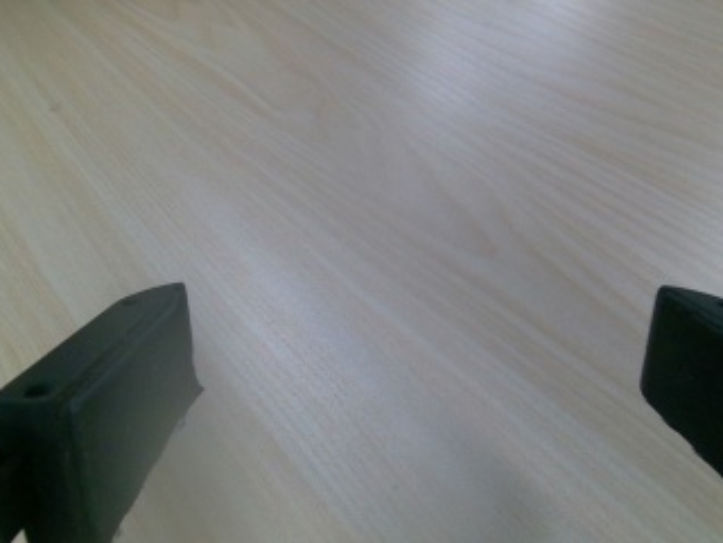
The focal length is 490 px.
**Question:** Compare the depth of point (x=613, y=464) and the bare wooden table near (x=437, y=204); which is closer to the camera?
**Answer:** Point (x=613, y=464)

**Question:** Point (x=597, y=401) farther than point (x=84, y=426) by, in inches? Round it.
**Answer:** ~4 inches

**Question:** At what distance from the camera does point (x=184, y=498) appear, in inches? Round it.
**Answer:** ~6 inches

